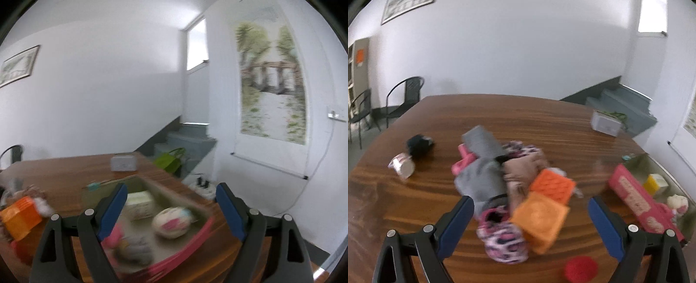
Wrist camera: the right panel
I need to know which of the grey box located at (605, 123) and the pink-rimmed tray located at (634, 200) is farther from the camera. Tell me briefly.

The grey box is farther.

Tell me the distance between the camera and the white tub located at (403, 166). Tell me briefly.

8.5 inches or so.

Camera-to-wooden table located at (431, 208) range? Tell me briefly.

Somewhere near 7.4 inches.

I'd like to know the distance between the pink-rimmed tray located at (634, 200) and the yellow cube located at (654, 182). Tell me briefly.

I get 3.7 inches.

Checking: how far is the pink-patterned cloth roll located at (504, 241) from my camera right now? Tell me briefly.

4.7 inches from the camera.

